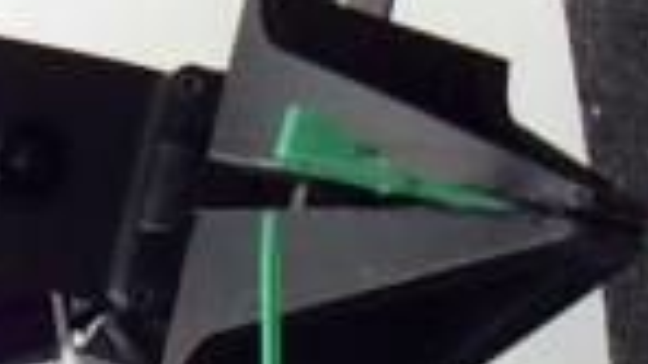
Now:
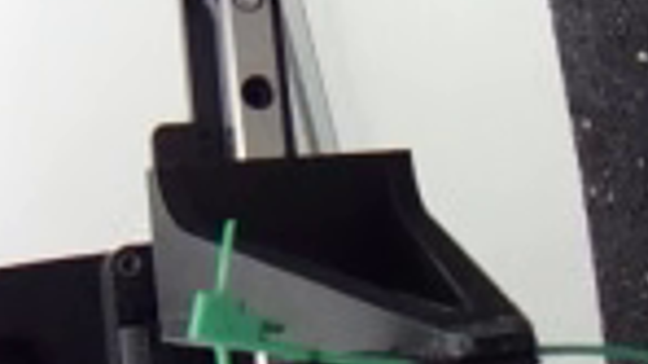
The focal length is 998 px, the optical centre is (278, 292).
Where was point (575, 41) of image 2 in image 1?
[587, 25]
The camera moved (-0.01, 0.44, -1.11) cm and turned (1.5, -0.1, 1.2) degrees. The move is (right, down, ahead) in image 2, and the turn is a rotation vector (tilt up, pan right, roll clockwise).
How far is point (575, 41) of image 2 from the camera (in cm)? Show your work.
In image 1: (587, 25)
Lens distortion: too large to triangulate
Estimated depth ≈ 41.2 cm
